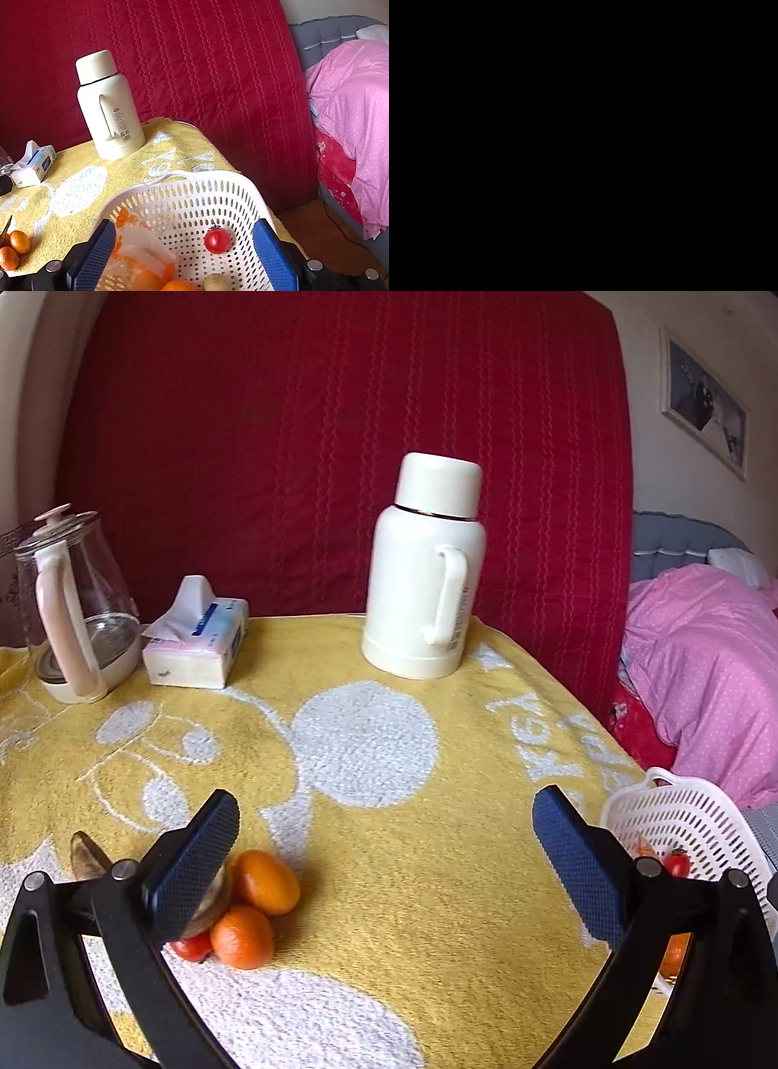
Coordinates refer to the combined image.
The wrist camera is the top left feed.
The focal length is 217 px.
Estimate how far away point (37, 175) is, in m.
0.45
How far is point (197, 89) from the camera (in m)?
0.94
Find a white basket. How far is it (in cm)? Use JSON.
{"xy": [219, 188], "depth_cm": 23.9}
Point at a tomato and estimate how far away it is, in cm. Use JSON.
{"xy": [217, 240], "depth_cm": 21.9}
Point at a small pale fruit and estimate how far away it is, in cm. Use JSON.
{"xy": [215, 286], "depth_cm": 17.2}
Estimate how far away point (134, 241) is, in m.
0.19
